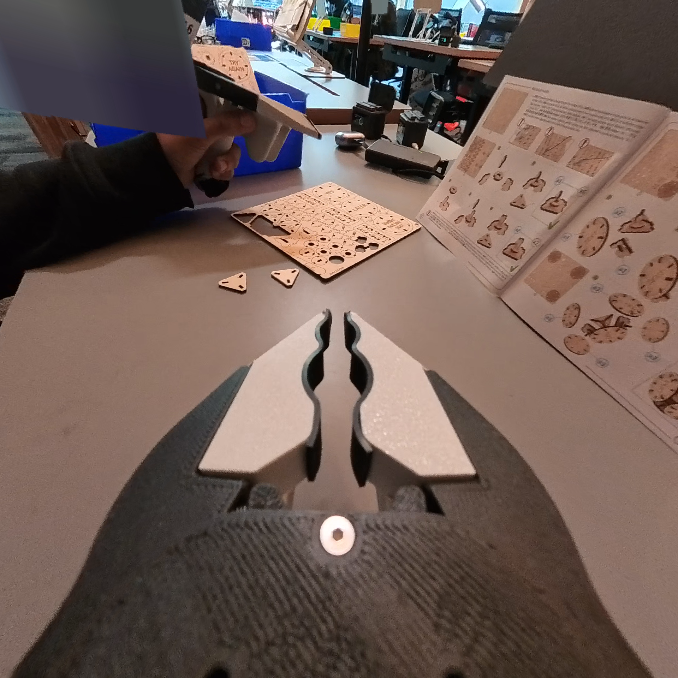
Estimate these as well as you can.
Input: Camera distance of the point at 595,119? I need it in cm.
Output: The point at 595,119 sits about 23.9 centimeters away.
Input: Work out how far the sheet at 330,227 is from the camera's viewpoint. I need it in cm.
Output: I'd say 37.2 centimeters.
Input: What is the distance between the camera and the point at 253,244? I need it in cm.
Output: I'd say 33.6 centimeters.
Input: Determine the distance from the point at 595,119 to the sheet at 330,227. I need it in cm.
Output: About 26.6 centimeters, straight-line.
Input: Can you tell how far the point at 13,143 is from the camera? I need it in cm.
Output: Maybe 227.2 centimeters.
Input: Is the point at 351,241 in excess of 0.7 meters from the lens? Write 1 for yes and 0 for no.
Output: 0
